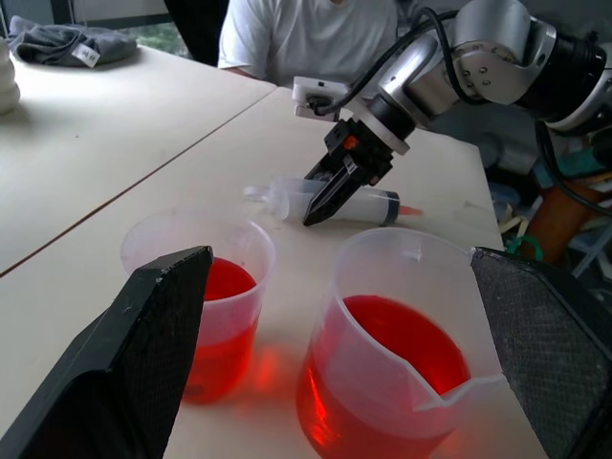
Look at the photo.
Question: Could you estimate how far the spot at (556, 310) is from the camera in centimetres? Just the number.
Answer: 6.7

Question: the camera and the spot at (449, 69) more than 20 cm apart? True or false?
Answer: true

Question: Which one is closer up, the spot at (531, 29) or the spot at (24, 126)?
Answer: spot at (531, 29)

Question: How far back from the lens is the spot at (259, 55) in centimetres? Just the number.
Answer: 93.8

